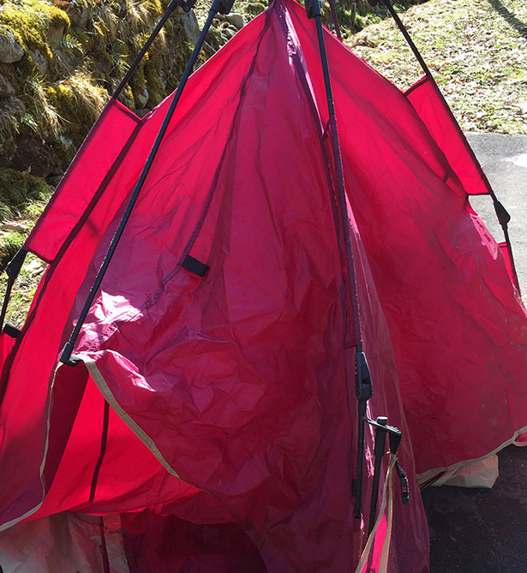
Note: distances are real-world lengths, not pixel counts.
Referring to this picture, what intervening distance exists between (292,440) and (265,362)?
1.02ft

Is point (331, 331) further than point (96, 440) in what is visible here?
No

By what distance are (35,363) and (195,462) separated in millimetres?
961

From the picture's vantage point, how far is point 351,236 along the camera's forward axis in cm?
242

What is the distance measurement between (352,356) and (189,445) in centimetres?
65

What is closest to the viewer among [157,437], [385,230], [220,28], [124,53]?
[157,437]

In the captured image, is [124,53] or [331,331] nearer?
[331,331]

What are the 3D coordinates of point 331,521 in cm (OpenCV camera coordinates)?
(24, 83, 241)

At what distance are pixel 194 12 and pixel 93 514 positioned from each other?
268 inches

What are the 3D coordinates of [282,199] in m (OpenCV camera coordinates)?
(0.07, -0.32, 2.50)

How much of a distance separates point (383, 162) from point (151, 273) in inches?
43.4

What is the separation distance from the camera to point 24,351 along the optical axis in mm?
2912

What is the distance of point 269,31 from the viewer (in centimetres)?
263

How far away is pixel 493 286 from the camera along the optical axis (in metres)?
3.05

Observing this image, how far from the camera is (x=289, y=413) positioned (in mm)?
2480

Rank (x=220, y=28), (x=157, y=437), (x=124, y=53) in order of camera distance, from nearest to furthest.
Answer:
(x=157, y=437) < (x=124, y=53) < (x=220, y=28)

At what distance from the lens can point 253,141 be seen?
8.34ft

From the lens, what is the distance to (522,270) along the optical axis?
5.06 m

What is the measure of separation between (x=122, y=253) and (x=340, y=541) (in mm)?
1323

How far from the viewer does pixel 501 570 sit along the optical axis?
2.83m

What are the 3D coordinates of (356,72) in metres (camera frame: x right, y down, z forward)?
(0.39, -0.91, 2.83)

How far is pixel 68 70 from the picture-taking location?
6.13 meters

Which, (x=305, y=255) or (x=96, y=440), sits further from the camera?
(x=96, y=440)
